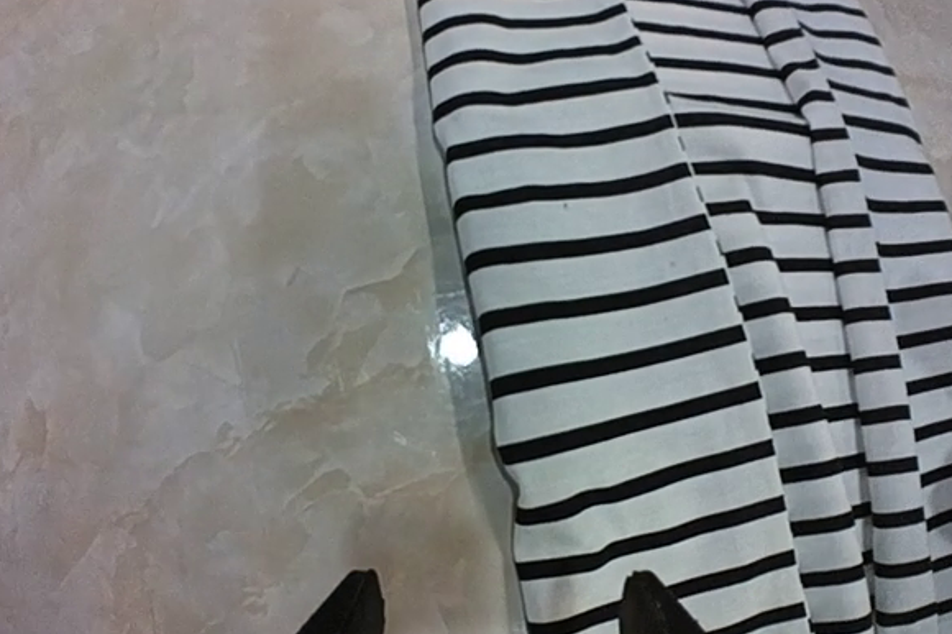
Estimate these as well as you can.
**Question:** Horizontal alignment with the soft black-and-white striped garment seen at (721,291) requires moving which way, left or right?
**Answer:** right

**Question:** What distance along the pointing axis separates the jaws from the soft black-and-white striped garment in centimetres? Roughly is fine. Don't use digits.
**Answer:** nine centimetres

**Question:** on the wrist cam picture how far up or down is the soft black-and-white striped garment from where the fingers aim
I need it in centimetres. Roughly is fine. Don't use digits.
**Answer:** two centimetres up

